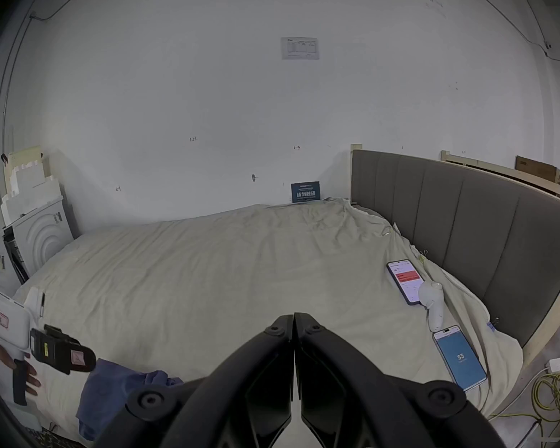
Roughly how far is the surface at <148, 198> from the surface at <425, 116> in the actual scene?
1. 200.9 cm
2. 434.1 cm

1. 200.9 cm

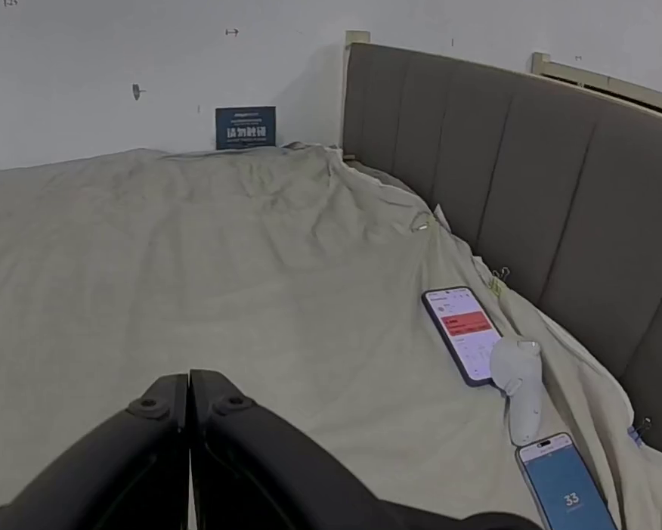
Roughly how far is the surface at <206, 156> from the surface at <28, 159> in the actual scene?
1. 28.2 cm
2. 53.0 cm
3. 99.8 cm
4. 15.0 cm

2. 53.0 cm

